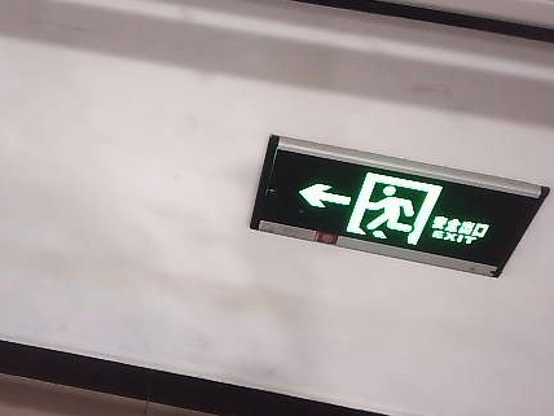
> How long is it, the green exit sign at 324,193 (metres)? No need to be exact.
0.37 metres
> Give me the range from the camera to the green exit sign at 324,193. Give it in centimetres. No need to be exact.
83 centimetres
